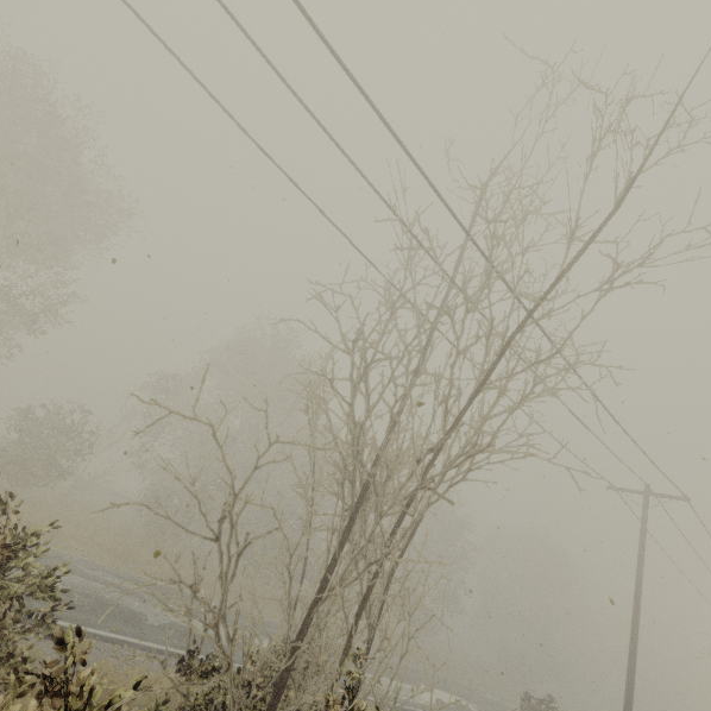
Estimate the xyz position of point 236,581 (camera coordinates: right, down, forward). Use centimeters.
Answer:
(-801, 1519, 2533)

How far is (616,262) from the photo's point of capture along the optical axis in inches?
251

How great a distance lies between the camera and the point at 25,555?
18.8 feet

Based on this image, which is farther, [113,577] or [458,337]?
[113,577]

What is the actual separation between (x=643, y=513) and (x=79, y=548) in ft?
83.5

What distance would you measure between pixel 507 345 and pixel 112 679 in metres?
10.9

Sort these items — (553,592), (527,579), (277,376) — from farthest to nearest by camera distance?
(527,579) → (553,592) → (277,376)

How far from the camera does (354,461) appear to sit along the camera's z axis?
22.9 ft

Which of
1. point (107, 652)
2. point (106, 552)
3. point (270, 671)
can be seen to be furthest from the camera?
point (106, 552)

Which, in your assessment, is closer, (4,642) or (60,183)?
(4,642)

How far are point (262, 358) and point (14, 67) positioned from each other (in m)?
20.6

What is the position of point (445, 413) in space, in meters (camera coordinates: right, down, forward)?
(1.57, 1.02, 6.68)

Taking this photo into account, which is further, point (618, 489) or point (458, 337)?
point (618, 489)

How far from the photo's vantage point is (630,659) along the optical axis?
45.7ft

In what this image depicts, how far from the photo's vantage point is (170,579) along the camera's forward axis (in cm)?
599

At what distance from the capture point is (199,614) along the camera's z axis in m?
15.6

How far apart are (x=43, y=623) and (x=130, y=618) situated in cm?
766

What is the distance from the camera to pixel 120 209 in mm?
24592
